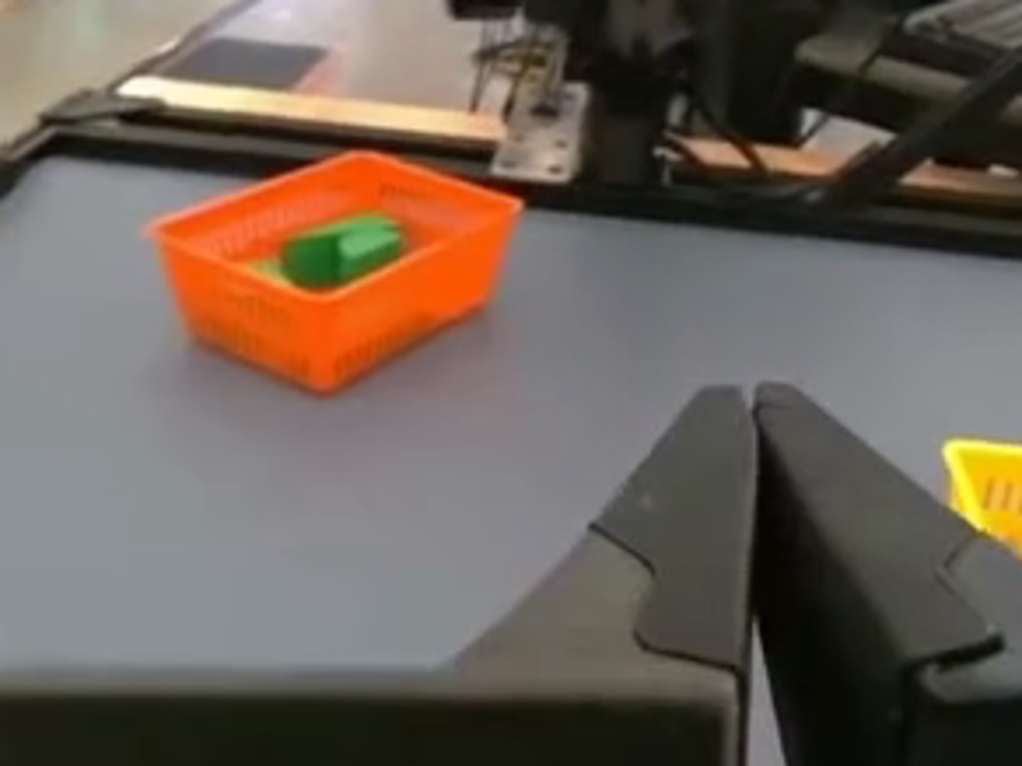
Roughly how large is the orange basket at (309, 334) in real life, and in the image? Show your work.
True size: about 17.3 cm
Edges: (185, 327), (521, 205)
Size in pixels = sqrt((521 - 185)^2 + (327 - 205)^2) = 357 px
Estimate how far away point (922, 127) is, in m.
0.717
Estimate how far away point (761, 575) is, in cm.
8.6
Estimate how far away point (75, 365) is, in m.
0.514
